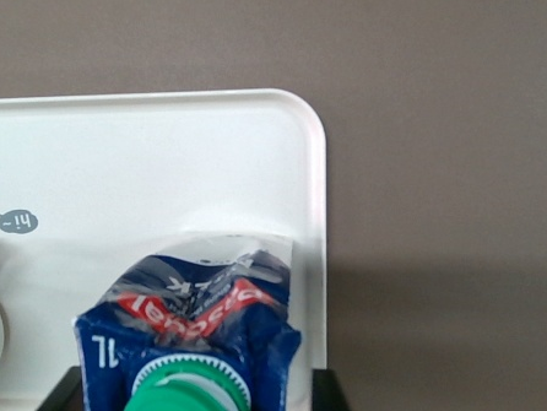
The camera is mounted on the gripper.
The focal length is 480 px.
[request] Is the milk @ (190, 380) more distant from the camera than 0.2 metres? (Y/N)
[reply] N
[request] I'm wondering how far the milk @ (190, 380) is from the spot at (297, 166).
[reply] roughly 19.9 centimetres
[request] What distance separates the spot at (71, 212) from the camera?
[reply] roughly 30.5 centimetres
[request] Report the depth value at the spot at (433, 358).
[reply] roughly 31.3 centimetres
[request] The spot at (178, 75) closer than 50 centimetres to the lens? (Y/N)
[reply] Y
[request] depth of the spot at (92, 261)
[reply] roughly 30.7 centimetres
